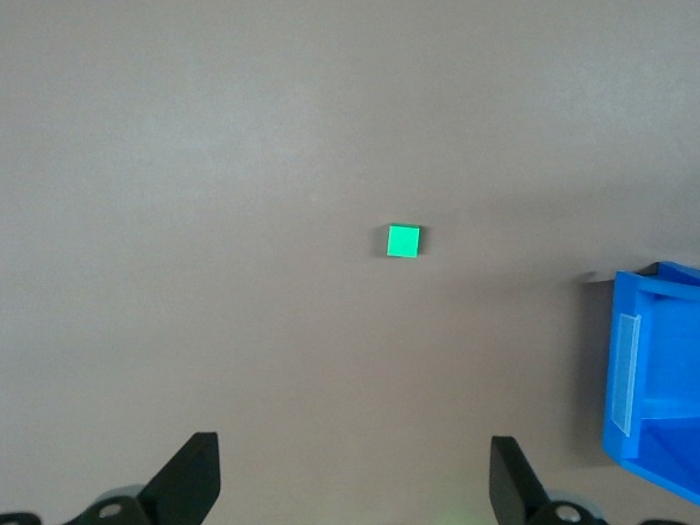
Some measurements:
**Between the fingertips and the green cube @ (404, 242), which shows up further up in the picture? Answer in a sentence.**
The green cube @ (404, 242) is further up in the picture.

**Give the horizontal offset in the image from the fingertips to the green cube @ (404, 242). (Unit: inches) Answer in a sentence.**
To line the gripper up with the green cube @ (404, 242), it needs to move 1.3 in to the right.

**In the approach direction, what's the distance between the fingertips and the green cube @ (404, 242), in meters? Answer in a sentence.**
Ignoring sideways offset, the green cube @ (404, 242) is ahead of the fingertips along the approach axis by 0.381 m.

